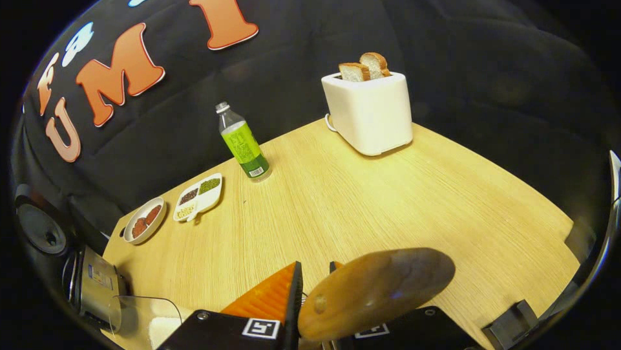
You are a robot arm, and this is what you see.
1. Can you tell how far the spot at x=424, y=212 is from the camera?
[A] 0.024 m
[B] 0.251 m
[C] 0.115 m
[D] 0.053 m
B
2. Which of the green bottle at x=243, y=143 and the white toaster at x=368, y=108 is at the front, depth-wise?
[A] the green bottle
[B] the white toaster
B
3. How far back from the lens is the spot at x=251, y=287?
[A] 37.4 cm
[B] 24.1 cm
B
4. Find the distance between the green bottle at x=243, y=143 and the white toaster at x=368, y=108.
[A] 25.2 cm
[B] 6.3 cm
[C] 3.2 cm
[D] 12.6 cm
A
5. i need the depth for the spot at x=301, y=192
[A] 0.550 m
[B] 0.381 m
B
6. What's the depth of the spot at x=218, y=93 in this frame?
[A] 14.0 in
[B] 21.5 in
B
